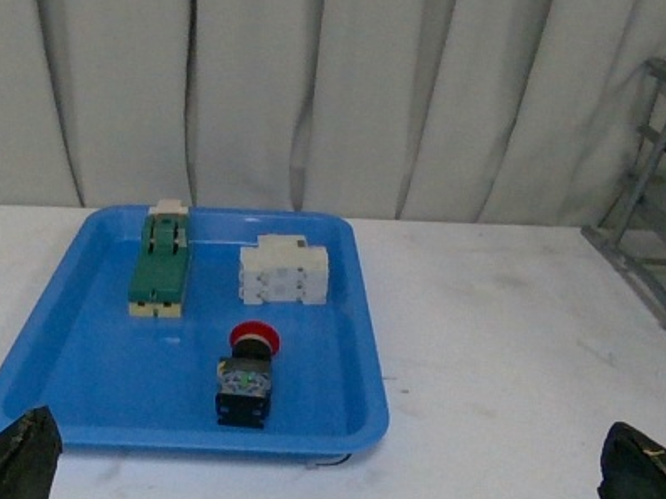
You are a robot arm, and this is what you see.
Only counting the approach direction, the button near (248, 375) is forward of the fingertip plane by 28.5 cm.
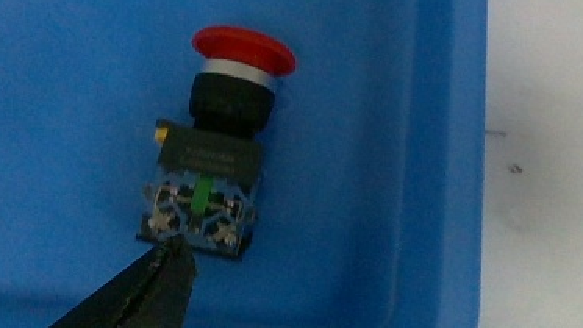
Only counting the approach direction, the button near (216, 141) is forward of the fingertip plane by 9.3 cm.
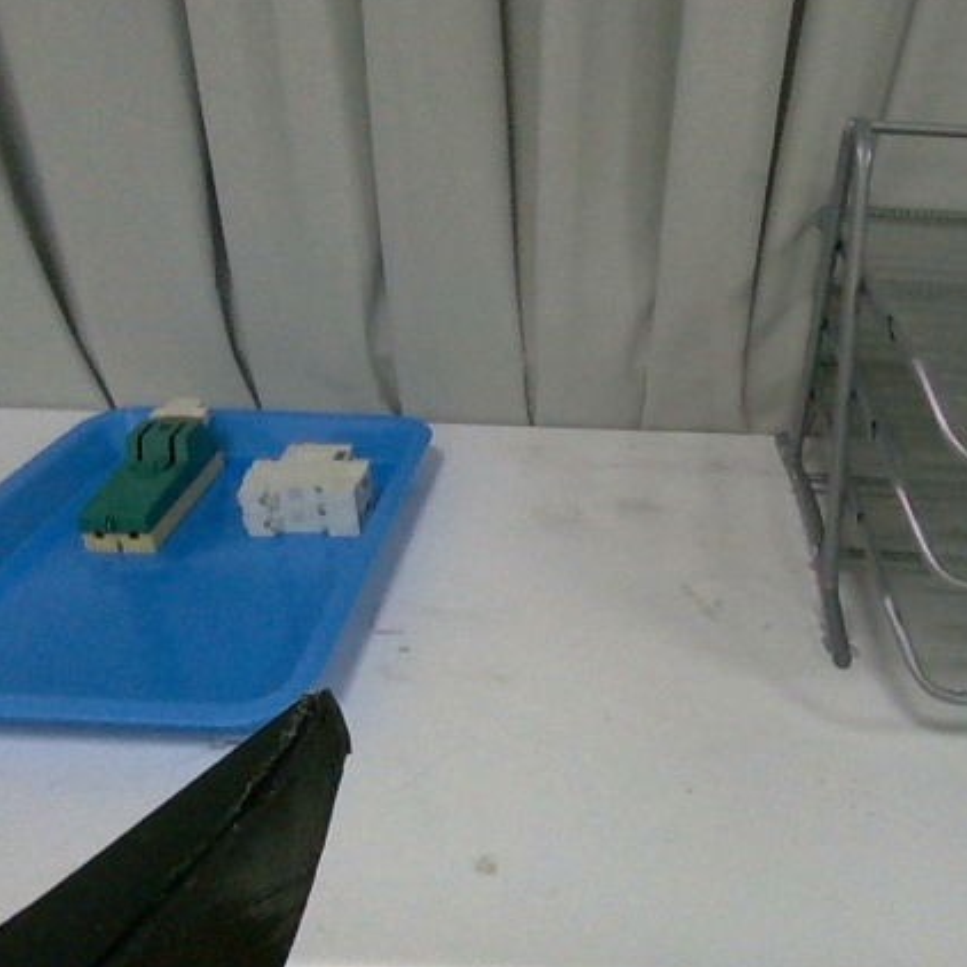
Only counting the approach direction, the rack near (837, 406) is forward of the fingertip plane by 40.0 cm.
